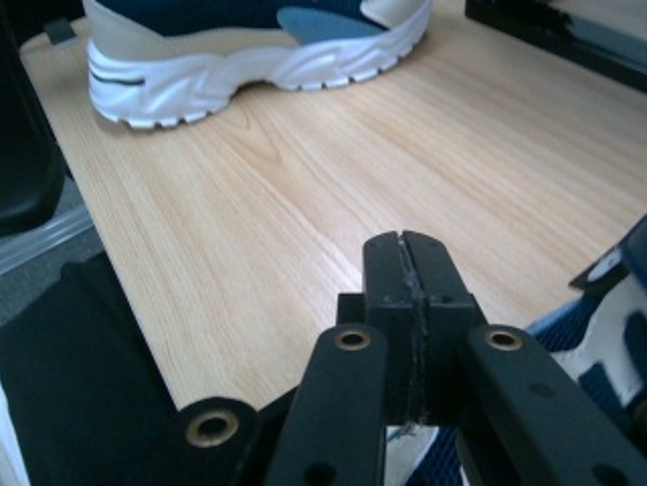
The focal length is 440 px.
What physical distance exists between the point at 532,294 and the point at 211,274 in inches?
5.55

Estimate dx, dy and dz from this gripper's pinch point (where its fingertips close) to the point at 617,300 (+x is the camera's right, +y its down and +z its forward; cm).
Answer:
(4.8, 0.7, -1.6)

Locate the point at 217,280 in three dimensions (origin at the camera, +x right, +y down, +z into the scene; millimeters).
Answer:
(-48, 17, 205)

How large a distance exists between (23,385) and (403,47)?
308 mm

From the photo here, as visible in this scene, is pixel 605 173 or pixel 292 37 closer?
pixel 605 173

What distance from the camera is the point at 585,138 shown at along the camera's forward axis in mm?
217

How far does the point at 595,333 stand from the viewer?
0.095 meters

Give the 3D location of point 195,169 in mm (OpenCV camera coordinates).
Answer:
(-72, -42, 256)

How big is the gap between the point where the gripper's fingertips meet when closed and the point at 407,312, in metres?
0.037

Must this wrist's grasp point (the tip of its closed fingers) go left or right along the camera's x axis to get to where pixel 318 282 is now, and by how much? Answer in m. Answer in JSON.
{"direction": "left", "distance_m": 0.021}

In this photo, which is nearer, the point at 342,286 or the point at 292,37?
the point at 342,286

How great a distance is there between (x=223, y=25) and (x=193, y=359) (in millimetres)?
180

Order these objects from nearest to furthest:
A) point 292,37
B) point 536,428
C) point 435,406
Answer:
1. point 536,428
2. point 435,406
3. point 292,37

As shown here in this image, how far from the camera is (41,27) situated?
0.414m

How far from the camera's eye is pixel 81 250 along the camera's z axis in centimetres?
116.5

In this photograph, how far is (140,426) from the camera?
249 millimetres

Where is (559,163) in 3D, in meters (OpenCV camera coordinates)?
(0.118, -0.040, 0.210)

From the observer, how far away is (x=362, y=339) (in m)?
0.071

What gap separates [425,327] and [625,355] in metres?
0.047

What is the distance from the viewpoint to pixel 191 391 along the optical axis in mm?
175

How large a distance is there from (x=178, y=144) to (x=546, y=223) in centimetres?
21.1

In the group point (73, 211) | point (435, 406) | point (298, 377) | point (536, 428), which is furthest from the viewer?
point (73, 211)

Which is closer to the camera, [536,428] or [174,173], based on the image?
[536,428]

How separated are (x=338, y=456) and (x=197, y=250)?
0.182 meters

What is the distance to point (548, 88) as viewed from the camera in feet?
0.806

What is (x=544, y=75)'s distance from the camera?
25.3 cm

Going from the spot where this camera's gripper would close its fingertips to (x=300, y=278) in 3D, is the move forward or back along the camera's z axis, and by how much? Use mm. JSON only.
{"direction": "forward", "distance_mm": 86}
